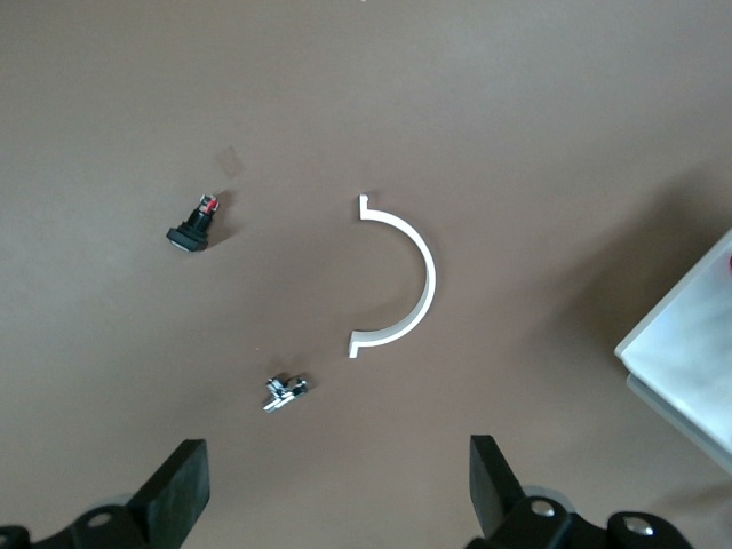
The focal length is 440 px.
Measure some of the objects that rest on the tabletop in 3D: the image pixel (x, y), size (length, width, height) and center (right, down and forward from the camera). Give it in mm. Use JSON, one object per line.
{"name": "black cylindrical connector", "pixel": [191, 236], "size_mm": [58, 35, 45], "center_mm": [-183, -59, 479]}
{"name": "silver metal fitting", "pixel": [281, 392], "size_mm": [51, 42, 18], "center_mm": [-99, 150, 555]}

